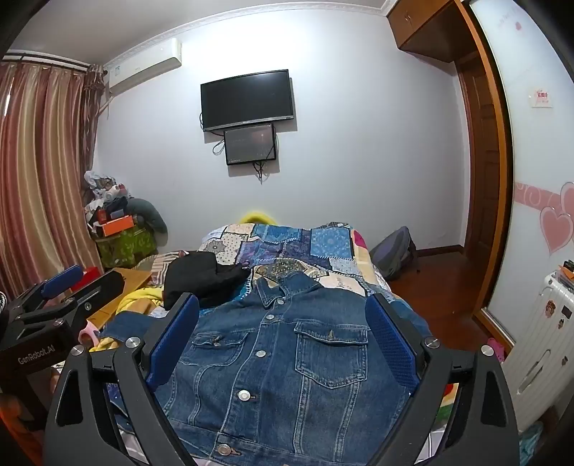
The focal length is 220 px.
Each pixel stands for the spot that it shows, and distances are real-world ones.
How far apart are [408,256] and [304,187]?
0.998 m

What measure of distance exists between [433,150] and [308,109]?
117.2 centimetres

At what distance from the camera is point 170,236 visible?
1.862 m

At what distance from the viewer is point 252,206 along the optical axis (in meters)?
1.763

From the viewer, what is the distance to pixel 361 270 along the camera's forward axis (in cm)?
84.2

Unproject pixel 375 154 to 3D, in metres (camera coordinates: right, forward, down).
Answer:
(0.771, 1.579, -0.670)

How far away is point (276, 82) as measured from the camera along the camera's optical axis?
1370 mm

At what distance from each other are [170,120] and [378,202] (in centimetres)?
190.6

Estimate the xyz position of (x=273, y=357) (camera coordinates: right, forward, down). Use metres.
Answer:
(-0.010, 0.314, 0.190)

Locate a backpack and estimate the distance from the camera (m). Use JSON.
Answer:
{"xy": [393, 255], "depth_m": 1.499}

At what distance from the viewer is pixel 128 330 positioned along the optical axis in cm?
48.2

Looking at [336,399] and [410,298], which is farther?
[410,298]

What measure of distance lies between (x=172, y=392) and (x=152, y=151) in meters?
1.947

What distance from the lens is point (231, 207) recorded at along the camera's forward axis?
1770mm

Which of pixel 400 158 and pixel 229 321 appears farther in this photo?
pixel 400 158

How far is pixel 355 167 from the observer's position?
1.624 m

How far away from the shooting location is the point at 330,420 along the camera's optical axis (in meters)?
0.201

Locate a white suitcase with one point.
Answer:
(542, 344)

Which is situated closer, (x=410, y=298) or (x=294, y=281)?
(x=294, y=281)
